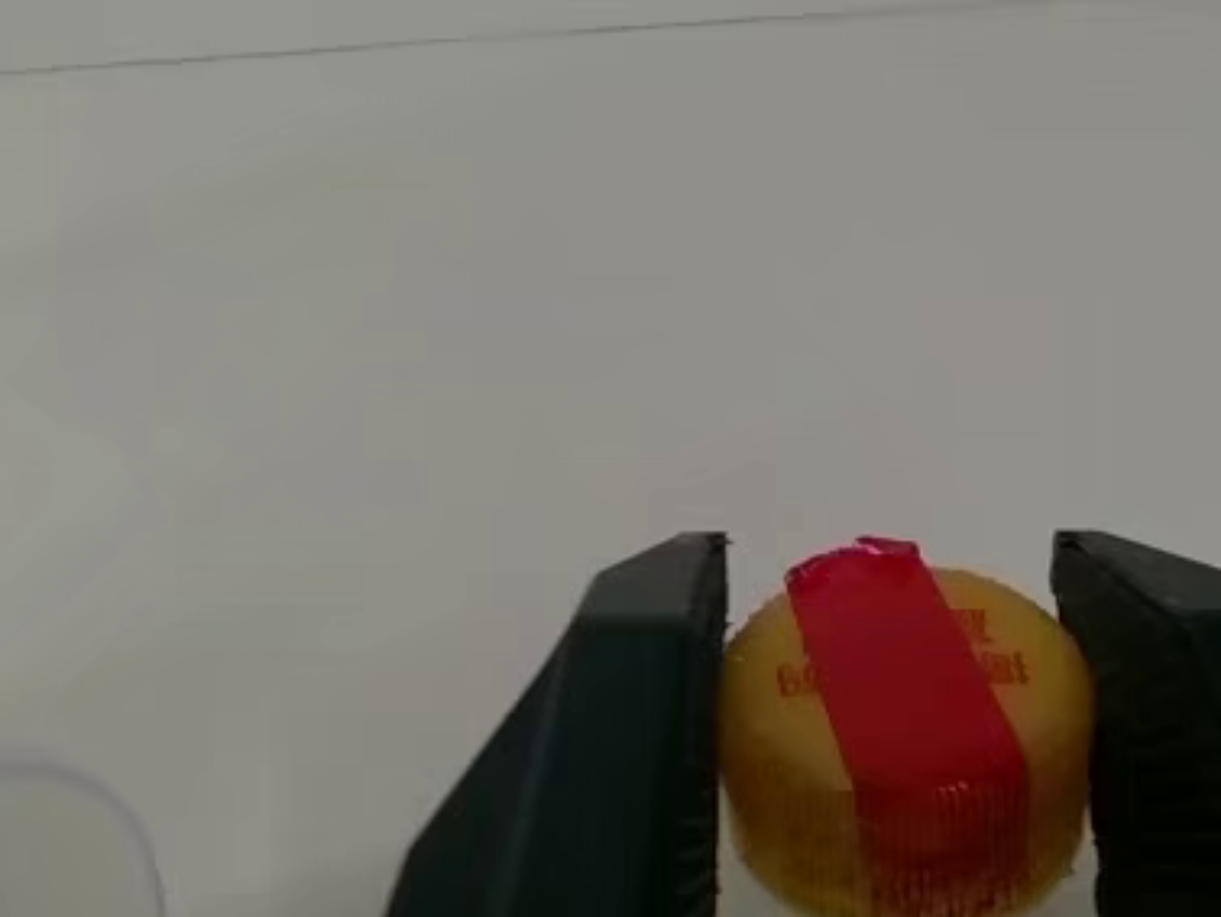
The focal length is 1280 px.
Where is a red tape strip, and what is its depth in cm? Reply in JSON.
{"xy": [931, 753], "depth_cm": 7.7}
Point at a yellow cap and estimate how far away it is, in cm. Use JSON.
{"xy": [947, 844], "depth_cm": 7.7}
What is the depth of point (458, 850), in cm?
6.5
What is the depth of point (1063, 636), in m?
0.085
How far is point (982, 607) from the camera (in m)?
0.086
